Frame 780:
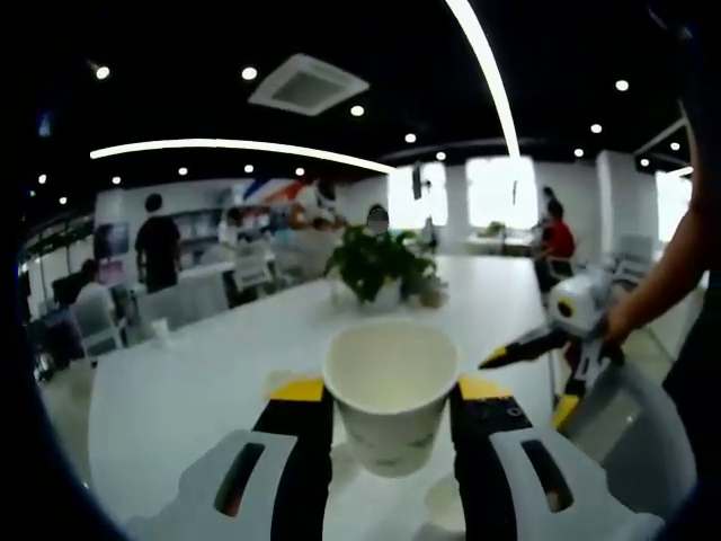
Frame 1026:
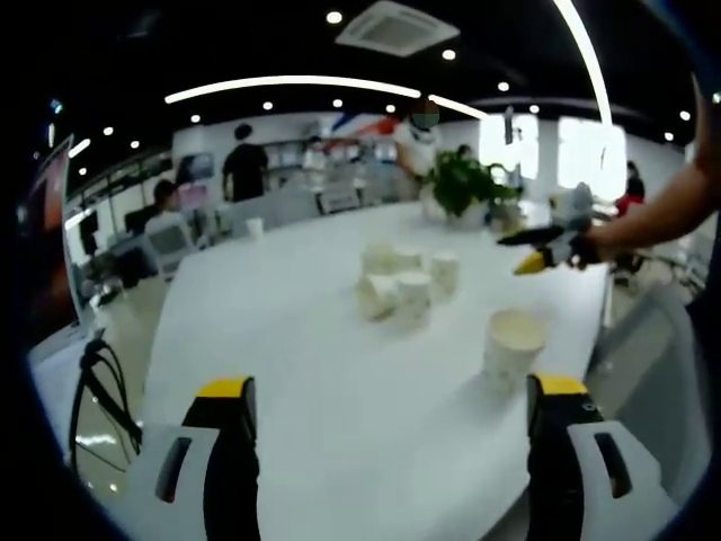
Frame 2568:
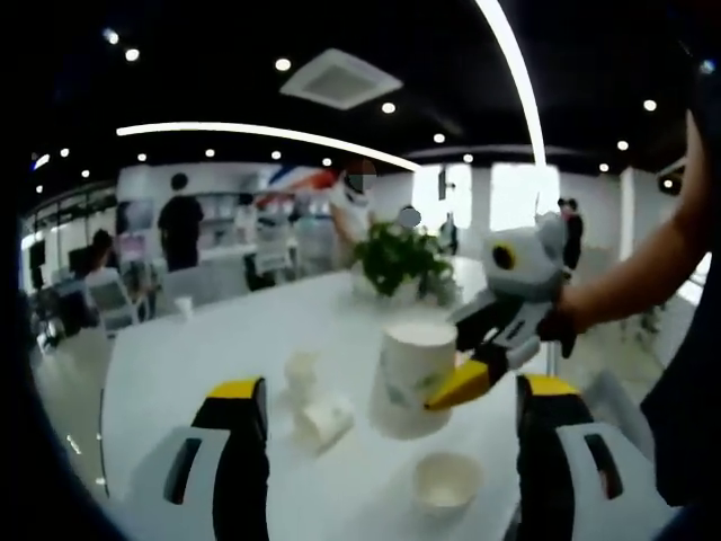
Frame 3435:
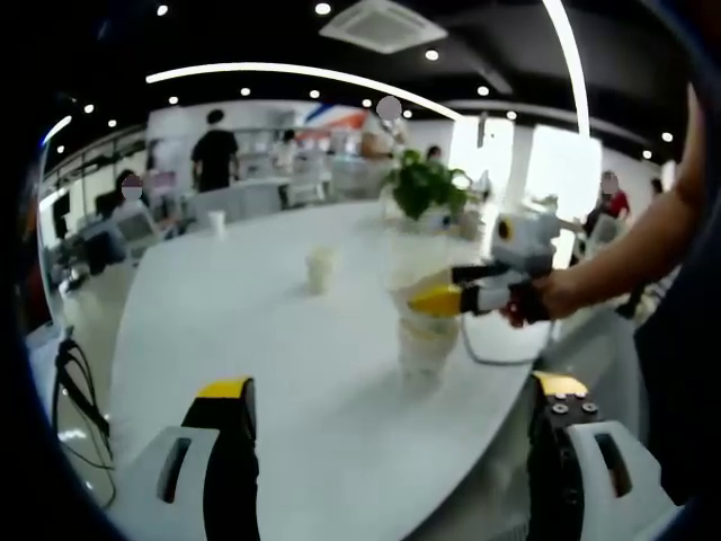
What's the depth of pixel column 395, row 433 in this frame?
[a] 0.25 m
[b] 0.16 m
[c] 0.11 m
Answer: a
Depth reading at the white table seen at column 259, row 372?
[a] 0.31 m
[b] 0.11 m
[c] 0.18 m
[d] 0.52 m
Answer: a
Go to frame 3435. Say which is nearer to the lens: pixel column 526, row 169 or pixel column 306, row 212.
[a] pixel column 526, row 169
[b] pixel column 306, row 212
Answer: b
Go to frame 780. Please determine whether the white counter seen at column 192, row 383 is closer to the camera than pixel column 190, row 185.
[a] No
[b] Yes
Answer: b
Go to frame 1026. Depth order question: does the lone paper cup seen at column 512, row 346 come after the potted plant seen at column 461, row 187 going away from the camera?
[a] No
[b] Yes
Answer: a
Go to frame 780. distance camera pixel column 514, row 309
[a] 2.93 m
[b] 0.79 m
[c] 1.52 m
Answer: b
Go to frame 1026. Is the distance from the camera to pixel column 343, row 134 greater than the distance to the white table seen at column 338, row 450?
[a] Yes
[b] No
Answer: a
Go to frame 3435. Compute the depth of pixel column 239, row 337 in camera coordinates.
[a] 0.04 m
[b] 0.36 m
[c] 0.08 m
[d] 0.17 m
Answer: b
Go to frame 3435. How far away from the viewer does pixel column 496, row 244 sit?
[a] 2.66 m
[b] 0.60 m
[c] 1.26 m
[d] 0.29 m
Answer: d
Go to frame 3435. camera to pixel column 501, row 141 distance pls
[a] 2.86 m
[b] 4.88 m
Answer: b
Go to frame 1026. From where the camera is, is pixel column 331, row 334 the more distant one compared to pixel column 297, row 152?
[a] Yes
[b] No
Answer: b
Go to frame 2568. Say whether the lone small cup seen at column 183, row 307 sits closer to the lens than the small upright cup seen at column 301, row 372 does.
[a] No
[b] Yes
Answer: a
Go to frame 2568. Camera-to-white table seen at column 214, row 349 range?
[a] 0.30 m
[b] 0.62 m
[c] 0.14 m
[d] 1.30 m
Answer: b
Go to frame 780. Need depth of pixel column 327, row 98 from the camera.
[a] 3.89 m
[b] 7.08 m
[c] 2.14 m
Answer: c
